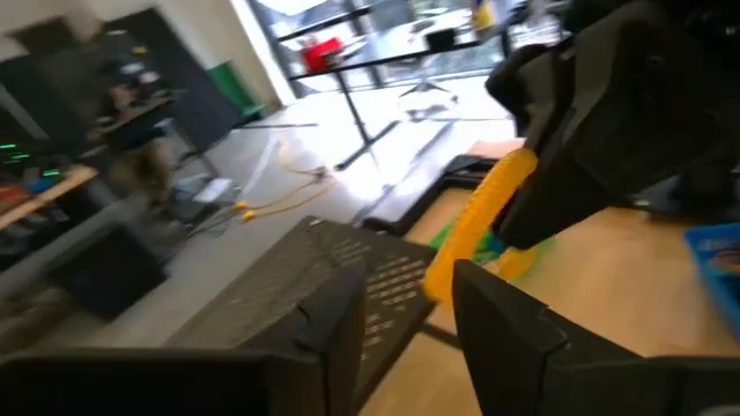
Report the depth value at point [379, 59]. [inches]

~81.9 in.

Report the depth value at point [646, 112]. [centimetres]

~12.8 cm.

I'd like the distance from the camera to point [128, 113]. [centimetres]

~275.3 cm.

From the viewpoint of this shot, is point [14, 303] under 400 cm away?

Yes.

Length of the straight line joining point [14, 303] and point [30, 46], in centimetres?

~175.9 cm.

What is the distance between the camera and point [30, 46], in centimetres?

~260.0 cm.

